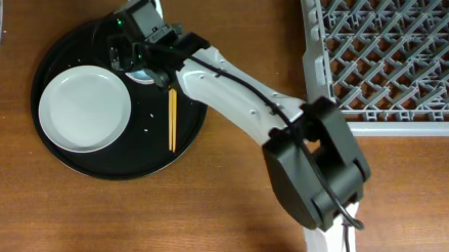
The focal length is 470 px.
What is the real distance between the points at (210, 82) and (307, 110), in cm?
12.9
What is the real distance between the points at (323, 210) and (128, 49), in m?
0.43
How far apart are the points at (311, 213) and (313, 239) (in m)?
0.13
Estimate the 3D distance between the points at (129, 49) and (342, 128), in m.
0.41
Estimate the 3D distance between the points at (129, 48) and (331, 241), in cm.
43.3
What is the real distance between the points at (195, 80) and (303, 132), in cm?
14.8
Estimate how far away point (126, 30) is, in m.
0.70
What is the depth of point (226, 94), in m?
0.56
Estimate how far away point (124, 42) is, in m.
0.80
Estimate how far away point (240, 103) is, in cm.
53.8
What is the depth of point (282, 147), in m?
0.47
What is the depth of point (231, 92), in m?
0.56
